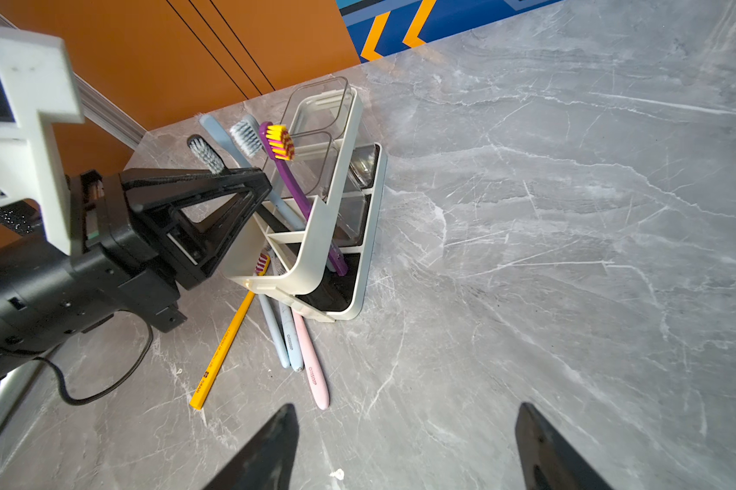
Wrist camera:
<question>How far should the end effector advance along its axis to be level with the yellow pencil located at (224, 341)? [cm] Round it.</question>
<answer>21</answer>
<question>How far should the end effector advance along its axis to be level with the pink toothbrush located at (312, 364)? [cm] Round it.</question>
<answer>16</answer>
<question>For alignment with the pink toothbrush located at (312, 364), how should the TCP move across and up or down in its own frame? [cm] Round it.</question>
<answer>left: 10; down: 14</answer>
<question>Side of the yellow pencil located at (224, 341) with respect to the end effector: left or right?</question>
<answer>left</answer>
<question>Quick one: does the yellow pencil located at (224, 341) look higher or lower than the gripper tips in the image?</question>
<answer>higher</answer>
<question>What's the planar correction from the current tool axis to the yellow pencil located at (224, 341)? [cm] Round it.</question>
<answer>left: 22; down: 16</answer>
